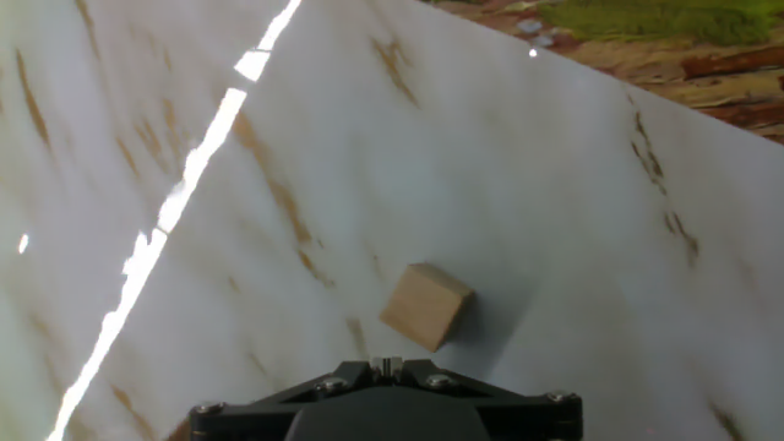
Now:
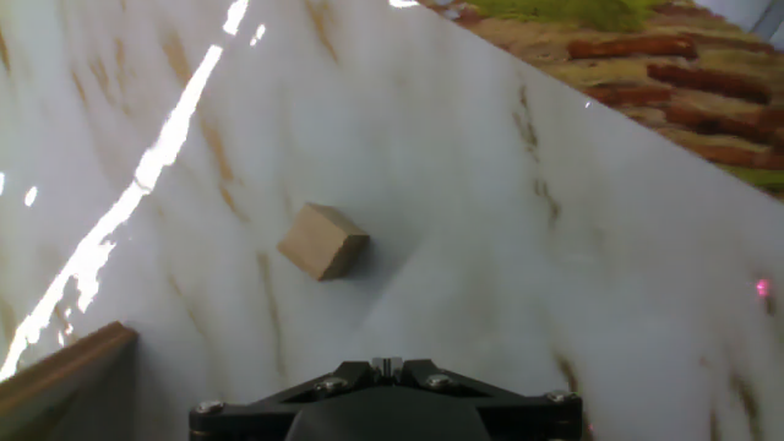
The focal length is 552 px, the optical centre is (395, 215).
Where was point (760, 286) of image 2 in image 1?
out of view
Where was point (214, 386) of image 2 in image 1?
out of view
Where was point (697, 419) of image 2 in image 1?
out of view
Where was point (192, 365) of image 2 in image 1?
out of view
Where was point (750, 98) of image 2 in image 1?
out of view
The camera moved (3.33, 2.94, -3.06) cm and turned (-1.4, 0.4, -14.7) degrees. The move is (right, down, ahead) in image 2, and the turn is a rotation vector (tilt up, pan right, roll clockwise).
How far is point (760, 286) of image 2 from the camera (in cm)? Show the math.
Match in image 1: out of view, so can't triangulate
Estimated depth ≈ 26.1 cm
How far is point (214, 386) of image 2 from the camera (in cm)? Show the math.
Match in image 1: out of view, so can't triangulate
Estimated depth ≈ 32.9 cm
